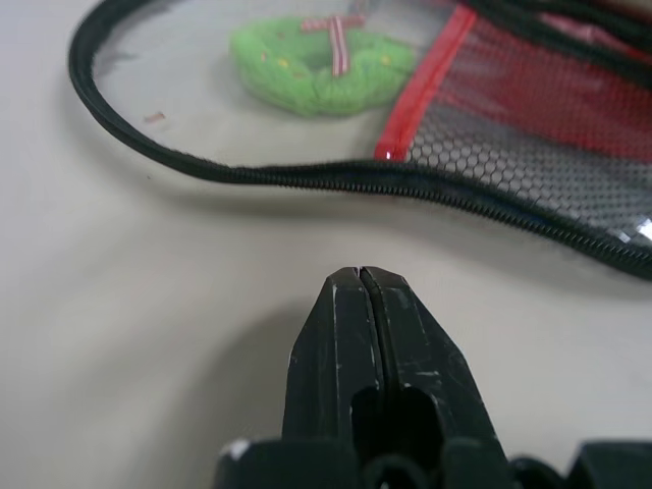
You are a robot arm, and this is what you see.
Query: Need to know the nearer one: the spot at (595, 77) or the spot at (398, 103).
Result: spot at (398, 103)
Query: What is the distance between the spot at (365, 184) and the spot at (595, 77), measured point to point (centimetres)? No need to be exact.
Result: 12
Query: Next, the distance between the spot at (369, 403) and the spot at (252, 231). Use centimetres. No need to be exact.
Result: 7
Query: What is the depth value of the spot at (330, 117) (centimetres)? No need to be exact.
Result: 14
